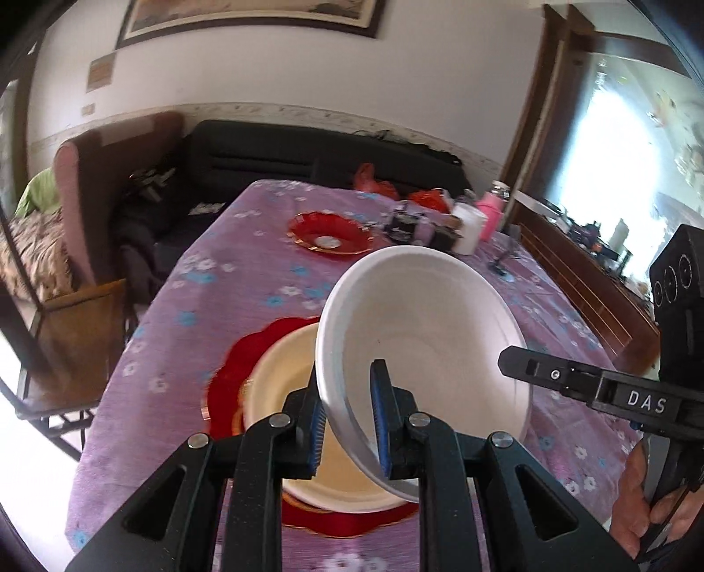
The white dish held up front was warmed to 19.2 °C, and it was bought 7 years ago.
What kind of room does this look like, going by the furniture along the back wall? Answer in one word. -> Lounge
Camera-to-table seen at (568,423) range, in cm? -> 27.6 cm
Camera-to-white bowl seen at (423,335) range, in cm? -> 16.7 cm
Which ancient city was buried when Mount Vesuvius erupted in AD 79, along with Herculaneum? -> Pompeii was buried by the eruption of Mount Vesuvius.
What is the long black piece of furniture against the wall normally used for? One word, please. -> Sitting
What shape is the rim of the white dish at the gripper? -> The rim of the white dish is round.
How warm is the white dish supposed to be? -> 19.2 °C
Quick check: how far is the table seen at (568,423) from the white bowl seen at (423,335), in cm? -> 34.6 cm
